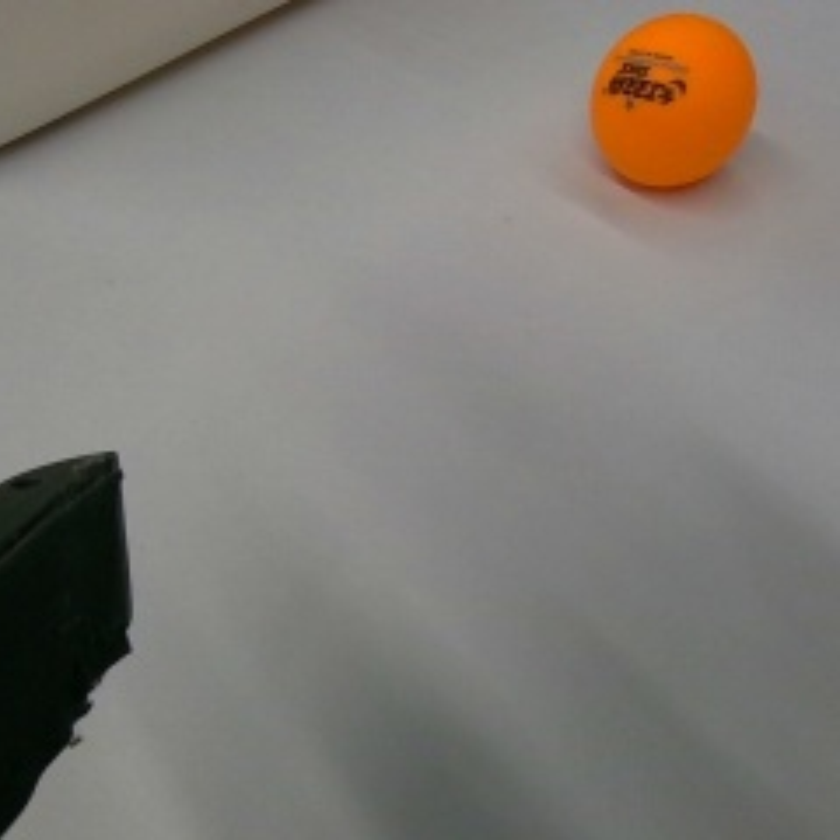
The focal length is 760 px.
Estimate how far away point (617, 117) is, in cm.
18.3
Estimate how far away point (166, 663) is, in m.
0.141
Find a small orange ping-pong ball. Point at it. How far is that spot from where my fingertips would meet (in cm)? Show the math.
Where the fingertips would meet: pixel (479, 464), depth: about 11.2 cm
Small orange ping-pong ball: pixel (673, 78), depth: about 17.3 cm
Ahead = object depth - fingertip depth = 17.3 - 11.2 = 6.1 cm
Right of the fingertips: about 5.0 cm
Down from the fingertips: about -8.5 cm
Distance = sqrt(ahead^2 + right^2 + down^2) = sqrt(6.1^2 + 5.0^2 + (-8.5)^2) = 11.6 cm
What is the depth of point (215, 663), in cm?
14.0
